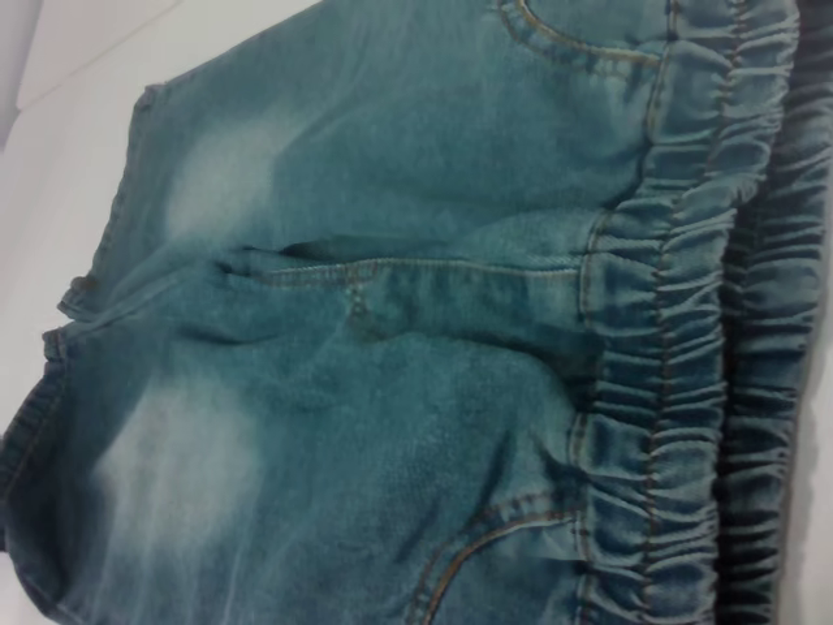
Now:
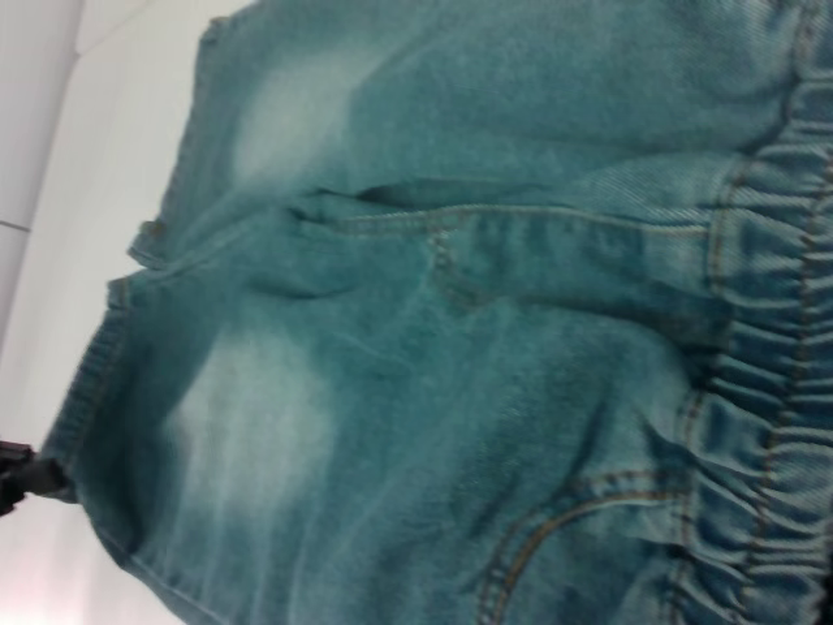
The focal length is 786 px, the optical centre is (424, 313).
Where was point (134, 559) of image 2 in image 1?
[60, 607]
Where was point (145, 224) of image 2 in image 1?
[76, 280]
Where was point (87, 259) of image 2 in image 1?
[17, 315]
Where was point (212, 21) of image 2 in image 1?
[147, 88]
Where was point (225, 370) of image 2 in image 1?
[155, 416]
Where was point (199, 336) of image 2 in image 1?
[129, 385]
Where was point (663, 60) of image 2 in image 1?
[539, 132]
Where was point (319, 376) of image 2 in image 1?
[245, 417]
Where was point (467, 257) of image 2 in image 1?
[381, 305]
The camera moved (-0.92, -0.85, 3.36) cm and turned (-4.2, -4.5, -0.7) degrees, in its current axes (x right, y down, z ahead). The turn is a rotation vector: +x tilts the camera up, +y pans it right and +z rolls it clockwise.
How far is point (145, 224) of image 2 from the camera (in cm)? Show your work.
Same point in image 1: (76, 280)
Lens distortion: small
Without the rotation = (76, 280) rotated by (4.2, 4.5, 0.7) degrees = (146, 220)
Disparity in y = 220 - 224 = -4 px, too small to triangulate
Depth by eye: about 58.7 cm
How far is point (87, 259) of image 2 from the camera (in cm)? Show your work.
Same point in image 1: (17, 315)
Lens distortion: small
Without the rotation = (17, 315) rotated by (4.2, 4.5, 0.7) degrees = (92, 254)
Disparity in x = 92 - 87 = 5 px, too small to triangulate
Depth by eye: about 71.2 cm
